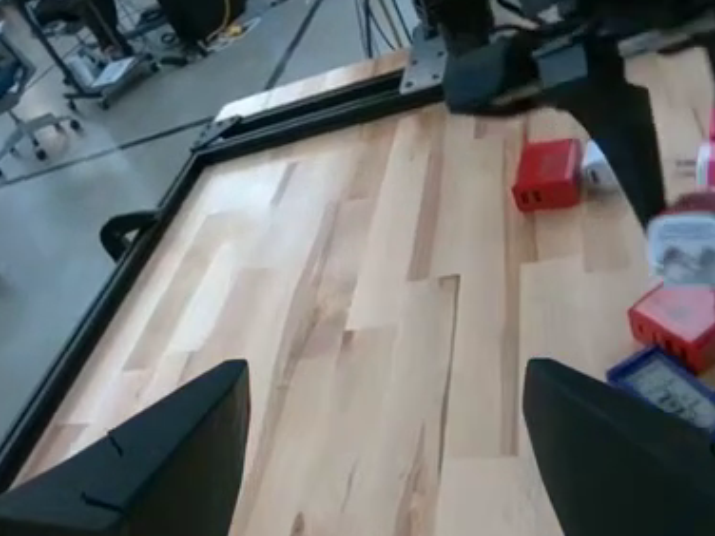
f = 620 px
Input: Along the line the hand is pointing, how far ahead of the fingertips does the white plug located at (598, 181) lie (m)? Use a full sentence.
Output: The forward offset of the white plug located at (598, 181) from the gripper's fingertips along the tool axis is 0.366 meters.
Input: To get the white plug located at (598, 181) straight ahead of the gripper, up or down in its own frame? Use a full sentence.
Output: For pointing at the white plug located at (598, 181), the required vertical shift in the gripper's frame is down.
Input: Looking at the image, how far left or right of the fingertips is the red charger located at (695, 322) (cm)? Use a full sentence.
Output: The side-to-side move that centers the gripper on the red charger located at (695, 322) is 18.0 centimeters to the right.
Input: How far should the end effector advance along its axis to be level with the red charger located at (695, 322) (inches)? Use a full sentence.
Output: The approach depth from the fingertips to the red charger located at (695, 322) is about 7.9 inches.
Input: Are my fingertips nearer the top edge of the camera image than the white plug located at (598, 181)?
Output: No.
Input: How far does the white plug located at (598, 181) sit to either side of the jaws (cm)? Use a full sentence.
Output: The left/right gap between the gripper fingers and the white plug located at (598, 181) measures 18.8 centimeters to the right.
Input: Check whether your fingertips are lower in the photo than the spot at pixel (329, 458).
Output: No.
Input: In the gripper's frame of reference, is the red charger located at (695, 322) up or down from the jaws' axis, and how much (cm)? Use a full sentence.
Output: For the arm to point straight at the red charger located at (695, 322), its up/down shift in the gripper's own frame is 8.0 centimeters down.
